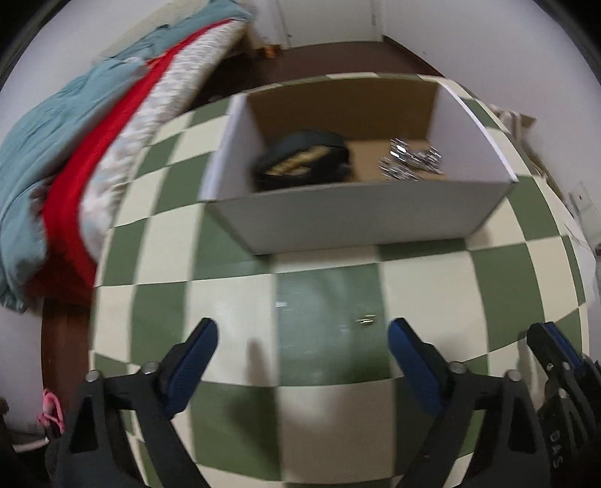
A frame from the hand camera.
The surface at [254, 79] and the surface at [447, 383] are 172.2 cm apart.
Measured from the camera, the surface at [136, 228] is 21.4 cm away.
Along the camera's viewing axis, the surface at [249, 286] is 16.3 cm out.
Seen from the camera, the surface at [254, 79] lies at a depth of 120.5 cm.
By my estimate, the surface at [265, 200] is 10.9 cm from the camera.
As for the surface at [447, 383] and the surface at [460, 344], the farther away is the surface at [460, 344].
The estimated distance from the surface at [460, 344] to the surface at [249, 286] is 15.6 cm.
